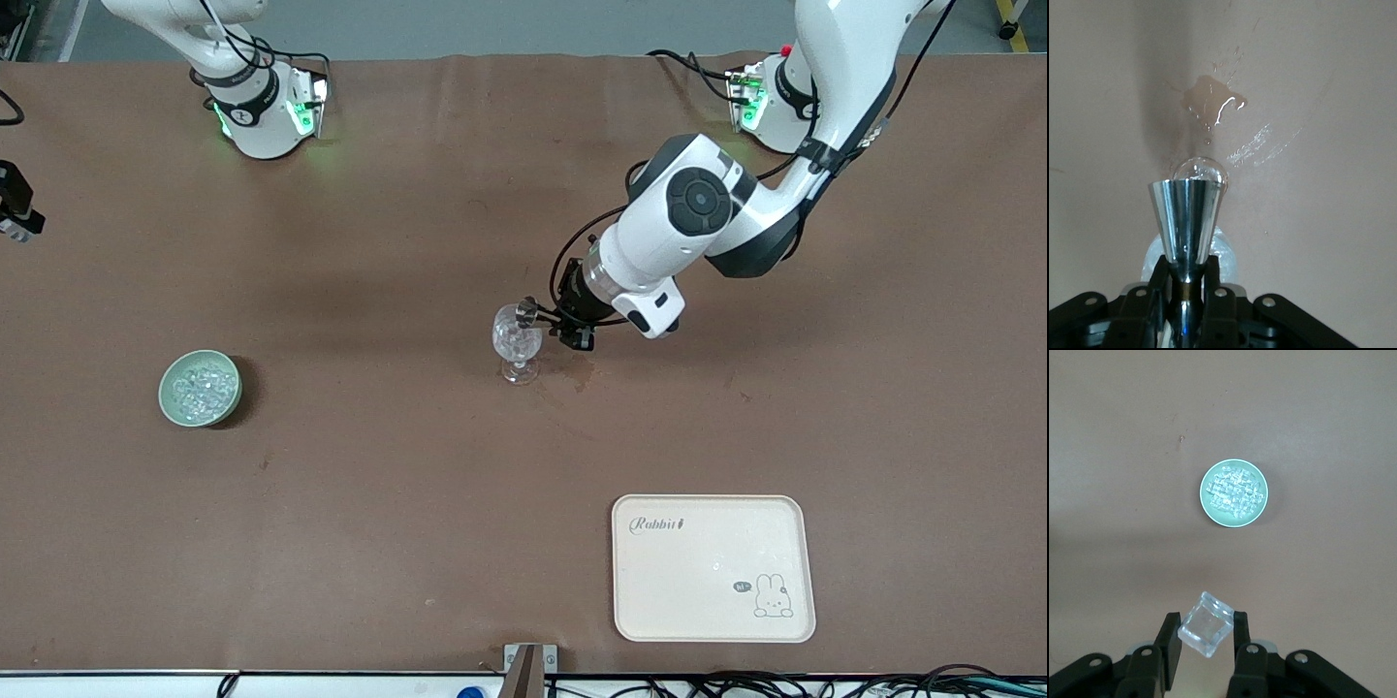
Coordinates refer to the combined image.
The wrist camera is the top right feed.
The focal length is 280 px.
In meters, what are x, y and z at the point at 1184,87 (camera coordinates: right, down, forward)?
(-0.041, -0.092, 0.296)

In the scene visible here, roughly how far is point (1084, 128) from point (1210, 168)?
0.506 ft

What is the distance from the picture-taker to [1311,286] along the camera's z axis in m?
0.446

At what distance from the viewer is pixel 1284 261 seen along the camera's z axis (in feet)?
1.379

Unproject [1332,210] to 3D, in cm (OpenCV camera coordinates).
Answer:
(14.3, 4.8, 37.5)

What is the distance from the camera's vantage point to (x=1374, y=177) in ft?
1.154

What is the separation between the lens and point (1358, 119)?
316mm

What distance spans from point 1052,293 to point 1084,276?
0.270 feet

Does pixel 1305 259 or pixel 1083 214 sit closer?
pixel 1083 214

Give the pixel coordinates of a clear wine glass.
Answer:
(1226, 254)

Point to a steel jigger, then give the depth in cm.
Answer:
(1186, 214), 13.1 cm

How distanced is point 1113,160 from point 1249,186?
0.564 ft

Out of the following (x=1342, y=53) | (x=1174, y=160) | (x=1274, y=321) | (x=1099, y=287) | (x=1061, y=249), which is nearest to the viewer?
(x=1274, y=321)

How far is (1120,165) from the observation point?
1.119 ft

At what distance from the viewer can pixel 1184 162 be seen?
0.340m

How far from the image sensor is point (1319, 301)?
1.525 feet

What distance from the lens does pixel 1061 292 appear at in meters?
0.459

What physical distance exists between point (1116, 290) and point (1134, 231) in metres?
0.138

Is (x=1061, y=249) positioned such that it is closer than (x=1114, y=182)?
No
